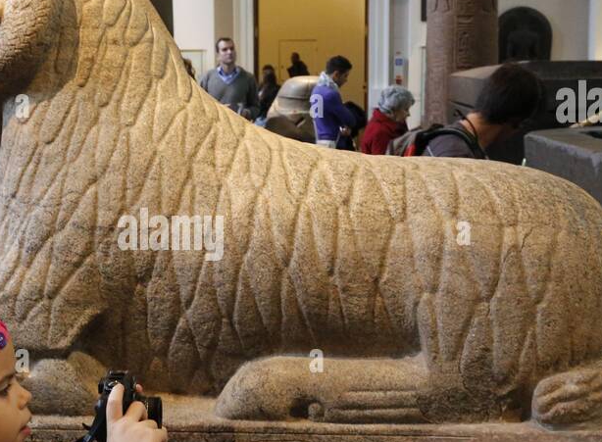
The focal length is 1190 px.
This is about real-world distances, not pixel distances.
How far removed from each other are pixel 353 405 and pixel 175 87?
85cm

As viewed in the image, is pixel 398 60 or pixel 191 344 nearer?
pixel 191 344

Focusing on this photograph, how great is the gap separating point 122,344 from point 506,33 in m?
15.9

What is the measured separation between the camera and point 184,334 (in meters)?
2.70

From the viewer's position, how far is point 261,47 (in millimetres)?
19474

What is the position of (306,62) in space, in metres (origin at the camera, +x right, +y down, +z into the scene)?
(0.07, -2.56, 19.46)

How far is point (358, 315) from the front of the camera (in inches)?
105

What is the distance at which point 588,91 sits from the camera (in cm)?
1002

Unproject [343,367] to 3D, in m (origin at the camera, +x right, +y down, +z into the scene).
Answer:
(0.10, 0.33, 2.71)

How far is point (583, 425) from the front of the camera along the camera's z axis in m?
2.66

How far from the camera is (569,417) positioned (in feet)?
8.68

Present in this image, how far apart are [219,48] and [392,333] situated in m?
6.98

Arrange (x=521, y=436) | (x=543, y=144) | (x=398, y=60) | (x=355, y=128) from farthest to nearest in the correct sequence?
(x=398, y=60)
(x=355, y=128)
(x=543, y=144)
(x=521, y=436)

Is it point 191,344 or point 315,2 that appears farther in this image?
point 315,2

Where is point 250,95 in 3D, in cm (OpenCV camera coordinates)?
(-39, -96, 923)

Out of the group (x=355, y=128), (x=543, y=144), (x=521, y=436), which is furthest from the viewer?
(x=355, y=128)

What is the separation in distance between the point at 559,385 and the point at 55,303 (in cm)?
112

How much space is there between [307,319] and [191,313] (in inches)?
10.3

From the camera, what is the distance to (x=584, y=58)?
18.2 m

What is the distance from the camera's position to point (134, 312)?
2.69 metres

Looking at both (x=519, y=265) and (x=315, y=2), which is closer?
(x=519, y=265)

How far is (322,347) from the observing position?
2.72 m

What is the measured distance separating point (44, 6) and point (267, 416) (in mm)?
1051
